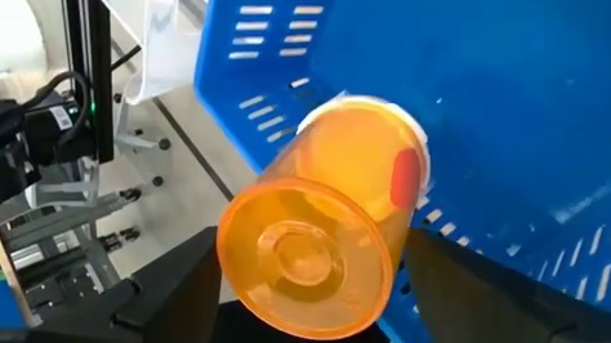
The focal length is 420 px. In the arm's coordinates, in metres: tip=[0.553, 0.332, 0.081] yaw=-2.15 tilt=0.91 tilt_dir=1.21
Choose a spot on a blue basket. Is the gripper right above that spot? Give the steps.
Blue basket: at (534, 92)
Going straight down, the gripper lands at: (315, 242)
Offset right in the image ≈ 0.012 m
Offset up in the image ≈ 0.027 m
Image right, in the arm's axes = (cos(yaw), sin(yaw)) = (cos(-2.15), sin(-2.15)) = (-0.547, -0.837)
Image up, in the arm's axes = (-sin(yaw), cos(yaw)) = (0.837, -0.547)
Move = offset right * image right + offset up * image up = 0.012 * (-0.547, -0.837) + 0.027 * (0.837, -0.547) = (0.016, -0.025) m
New position = tip + move = (0.553, 0.332) + (0.016, -0.025) = (0.569, 0.307) m
Distance to move = sqrt(0.016^2 + (-0.025)^2) = 0.030 m
Lined up (within 0.02 m)? 0.030 >= 0.02, so no
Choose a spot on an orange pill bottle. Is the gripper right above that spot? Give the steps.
Orange pill bottle: at (322, 248)
Going straight down, the gripper lands at: (315, 242)
Offset right in the image ≈ 0.011 m
Offset up in the image ≈ 0.009 m
Image right, in the arm's axes = (cos(yaw), sin(yaw)) = (cos(-2.15), sin(-2.15)) = (-0.547, -0.837)
Image up, in the arm's axes = (-sin(yaw), cos(yaw)) = (0.837, -0.547)
Move = offset right * image right + offset up * image up = 0.011 * (-0.547, -0.837) + 0.009 * (0.837, -0.547) = (0.002, -0.014) m
New position = tip + move = (0.553, 0.332) + (0.002, -0.014) = (0.555, 0.318) m
Distance to move = sqrt(0.002^2 + (-0.014)^2) = 0.014 m
Lined up (within 0.02 m)? 0.014 < 0.02, so yes
